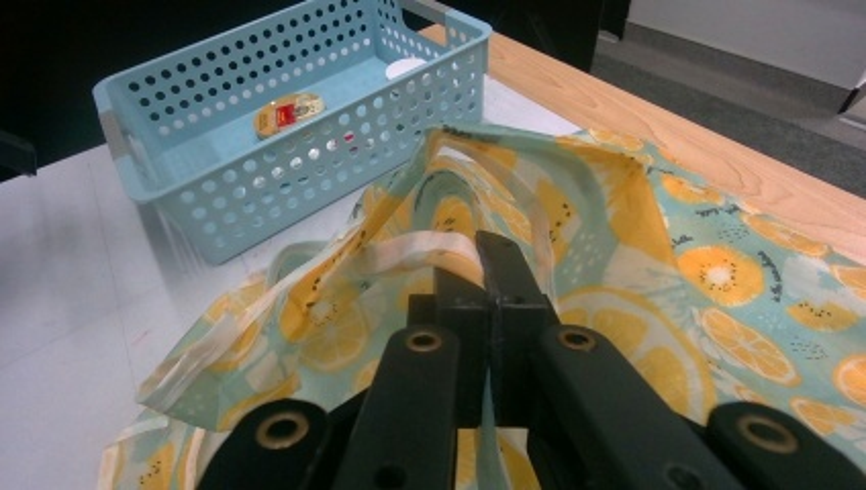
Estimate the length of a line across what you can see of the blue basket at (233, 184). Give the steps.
Actual size: about 28.3 cm
Opposite edges: (123, 185), (487, 45)
Size in pixels = sqrt((487 - 123)^2 + (185 - 45)^2) = 390 px
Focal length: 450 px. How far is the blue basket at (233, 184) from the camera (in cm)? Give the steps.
Depth = focal length * actual size / size in pixels = 450 * 28.3 / 390 = 32.7 cm
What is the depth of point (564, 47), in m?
1.355
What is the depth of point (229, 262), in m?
0.342
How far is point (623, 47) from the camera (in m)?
1.684
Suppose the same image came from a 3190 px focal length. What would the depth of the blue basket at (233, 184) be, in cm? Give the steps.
Depth = focal length * actual size / size in pixels = 3190 * 28.3 / 390 = 231.5 cm
